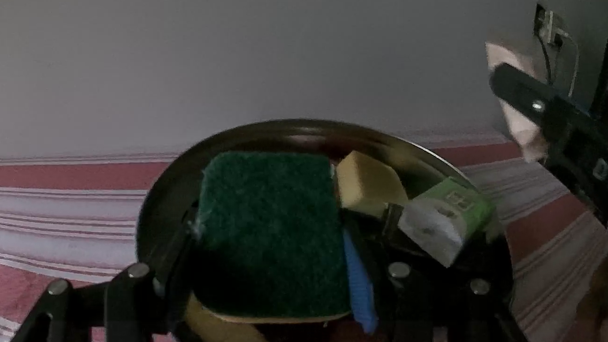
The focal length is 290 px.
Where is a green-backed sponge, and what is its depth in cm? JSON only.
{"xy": [270, 261], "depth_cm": 9.3}
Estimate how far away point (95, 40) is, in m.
0.27
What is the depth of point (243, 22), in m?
0.30
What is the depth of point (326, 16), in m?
0.31
